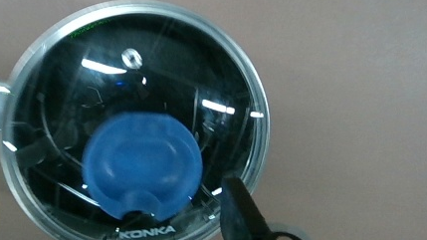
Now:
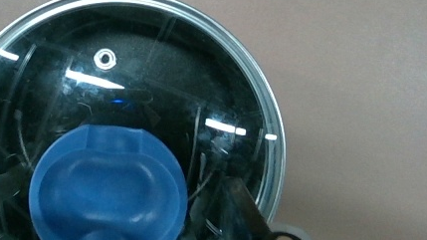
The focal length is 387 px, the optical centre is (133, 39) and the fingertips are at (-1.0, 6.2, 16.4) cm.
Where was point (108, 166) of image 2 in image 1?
[142, 144]
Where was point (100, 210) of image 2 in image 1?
[135, 176]
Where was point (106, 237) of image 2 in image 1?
[141, 195]
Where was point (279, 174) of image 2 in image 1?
[264, 146]
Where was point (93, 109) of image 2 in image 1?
[122, 96]
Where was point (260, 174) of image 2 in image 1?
[248, 145]
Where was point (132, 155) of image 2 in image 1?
[161, 135]
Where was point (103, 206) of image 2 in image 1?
[138, 173]
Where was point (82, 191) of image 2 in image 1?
[122, 163]
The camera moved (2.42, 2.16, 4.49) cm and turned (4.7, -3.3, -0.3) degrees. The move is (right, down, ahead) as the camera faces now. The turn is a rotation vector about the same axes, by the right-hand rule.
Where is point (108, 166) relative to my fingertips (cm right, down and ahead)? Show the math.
In image 1: (142, 144)
Lens distortion: small
With the camera's turn undone = (142, 144) rotated by (-4.7, 3.3, 0.3) degrees = (164, 179)
Shift in x = 164 - 108 = 56 px
Pixels from centre = 164 - 133 = 31 px
Depth = (focal length * move right - pixels from centre * move ahead) / shift = (387 * 2.42 - 31 * 4.49) / 56 = (936.54 - 139.19) / 56 = 797.35 / 56 = 14.2 cm
Right of the camera = (x - centre x) * depth / focal length = (108 - 133) * 14.2 / 387 = -0.9 cm
Down from the camera = (y - centre y) * depth / focal length = (166 - 39) * 14.2 / 387 = 4.7 cm
Offset = (right, down, depth) - fingertips = (-0.9, 4.7, 14.2) - (-1.0, 6.2, 16.4) = (0.1, -1.5, -2.2) cm
Would the fingertips close on that exact spot? maybe
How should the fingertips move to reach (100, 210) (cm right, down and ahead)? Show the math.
In image 1: (135, 176)
Lens distortion: small
With the camera's turn undone = (135, 176) rotated by (-4.7, 3.3, 0.3) degrees = (157, 213)
Shift in x = 157 - 100 = 57 px
Pixels from centre = 157 - 133 = 24 px
Depth = (focal length * move right - pixels from centre * move ahead) / shift = (387 * 2.42 - 24 * 4.49) / 57 = (936.54 - 107.76) / 57 = 828.78 / 57 = 14.5 cm
Right of the camera = (x - centre x) * depth / focal length = (100 - 133) * 14.5 / 387 = -1.2 cm
Down from the camera = (y - centre y) * depth / focal length = (210 - 39) * 14.5 / 387 = 6.4 cm
Offset = (right, down, depth) - fingertips = (-1.2, 6.4, 14.5) - (-1.0, 6.2, 16.4) = (-0.2, 0.2, -1.9) cm
Would the fingertips close on that exact spot? yes
